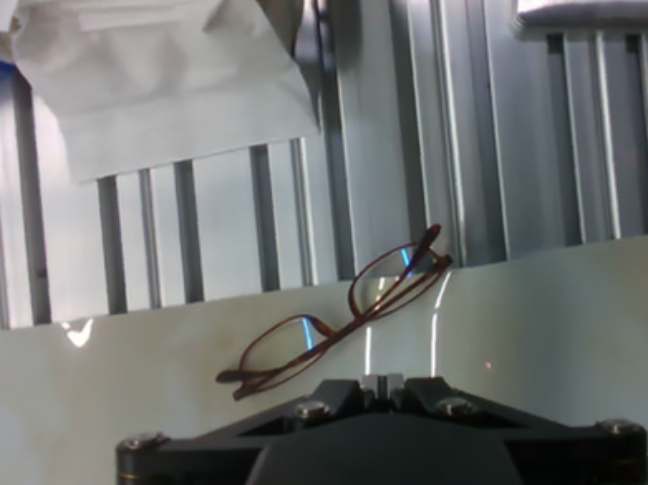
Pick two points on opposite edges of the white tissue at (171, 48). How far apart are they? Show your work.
True size ≈ 12.4 cm
Opposite edges: (26, 78), (271, 28)
Size in pixels = √((271 - 26)² + (78 - 28)²) = 250 px
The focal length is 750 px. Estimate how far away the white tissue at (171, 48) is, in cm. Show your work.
Distance = focal length · true size / size in pixels = 750 · 12.4 / 250 = 37.2 cm
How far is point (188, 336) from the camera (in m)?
0.388
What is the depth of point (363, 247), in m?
0.389
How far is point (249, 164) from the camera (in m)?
0.390
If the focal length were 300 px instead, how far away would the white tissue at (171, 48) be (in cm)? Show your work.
Distance = focal length · true size / size in pixels = 300 · 12.4 / 250 = 14.9 cm
